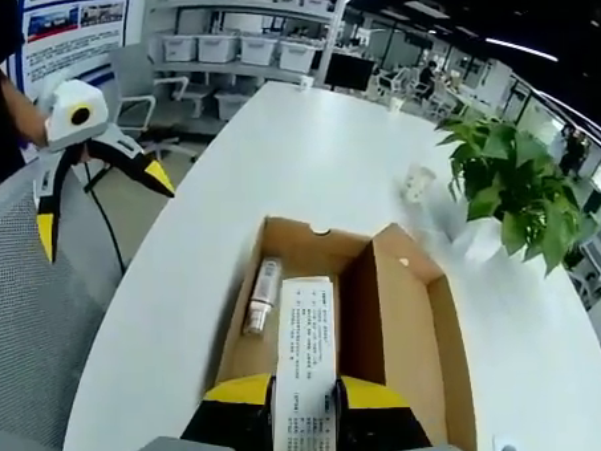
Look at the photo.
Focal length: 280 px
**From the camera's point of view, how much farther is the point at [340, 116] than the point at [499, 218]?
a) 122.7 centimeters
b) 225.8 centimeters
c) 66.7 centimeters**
c

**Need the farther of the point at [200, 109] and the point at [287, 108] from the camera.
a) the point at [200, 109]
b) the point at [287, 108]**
a

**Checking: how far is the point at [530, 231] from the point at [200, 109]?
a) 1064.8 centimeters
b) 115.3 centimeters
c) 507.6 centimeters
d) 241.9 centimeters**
d

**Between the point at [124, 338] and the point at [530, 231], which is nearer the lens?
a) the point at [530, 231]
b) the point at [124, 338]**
b

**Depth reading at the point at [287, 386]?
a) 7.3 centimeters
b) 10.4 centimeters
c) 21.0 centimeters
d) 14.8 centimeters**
b

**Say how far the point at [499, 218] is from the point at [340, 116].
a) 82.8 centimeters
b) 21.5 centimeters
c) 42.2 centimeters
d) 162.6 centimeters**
a

